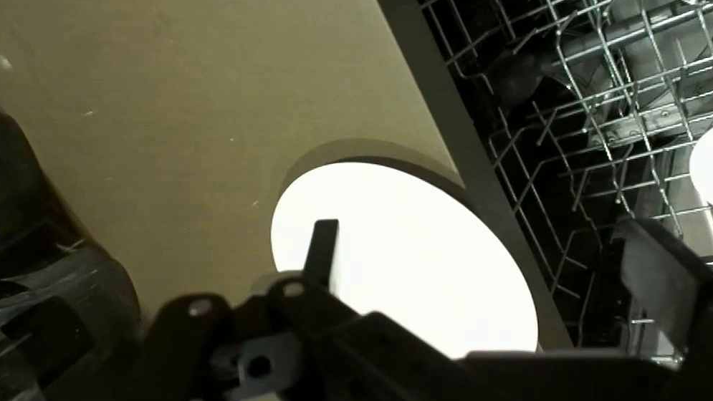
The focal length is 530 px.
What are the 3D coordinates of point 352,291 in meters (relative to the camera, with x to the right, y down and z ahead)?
(-0.002, 0.067, 0.389)

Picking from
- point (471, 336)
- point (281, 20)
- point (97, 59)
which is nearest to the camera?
point (281, 20)

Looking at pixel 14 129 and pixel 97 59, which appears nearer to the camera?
pixel 97 59

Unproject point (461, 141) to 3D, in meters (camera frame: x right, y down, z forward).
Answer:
(0.063, -0.035, 0.307)

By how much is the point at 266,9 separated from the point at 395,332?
26.9 centimetres

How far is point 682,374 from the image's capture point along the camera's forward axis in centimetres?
7.9

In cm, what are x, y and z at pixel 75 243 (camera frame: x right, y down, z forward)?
(-32.4, 4.9, 63.1)

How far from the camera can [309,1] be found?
0.30 m

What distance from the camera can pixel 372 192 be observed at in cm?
32.6

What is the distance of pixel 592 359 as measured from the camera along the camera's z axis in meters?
0.10

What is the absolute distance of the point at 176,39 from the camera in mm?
371

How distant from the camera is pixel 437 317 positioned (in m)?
0.36

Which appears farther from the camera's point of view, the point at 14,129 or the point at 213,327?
the point at 14,129

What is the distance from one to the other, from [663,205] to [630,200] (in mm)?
34

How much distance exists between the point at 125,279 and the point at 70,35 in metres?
0.28

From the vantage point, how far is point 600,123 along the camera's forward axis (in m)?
0.56

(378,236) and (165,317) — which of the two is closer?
(165,317)

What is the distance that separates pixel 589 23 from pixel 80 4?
0.45 m

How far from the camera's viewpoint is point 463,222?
0.988ft

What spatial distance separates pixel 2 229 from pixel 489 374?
25.72 inches

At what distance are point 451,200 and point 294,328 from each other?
0.673 ft

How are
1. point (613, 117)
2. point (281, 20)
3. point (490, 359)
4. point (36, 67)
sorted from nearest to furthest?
point (490, 359) → point (281, 20) → point (36, 67) → point (613, 117)

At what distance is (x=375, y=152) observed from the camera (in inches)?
12.82
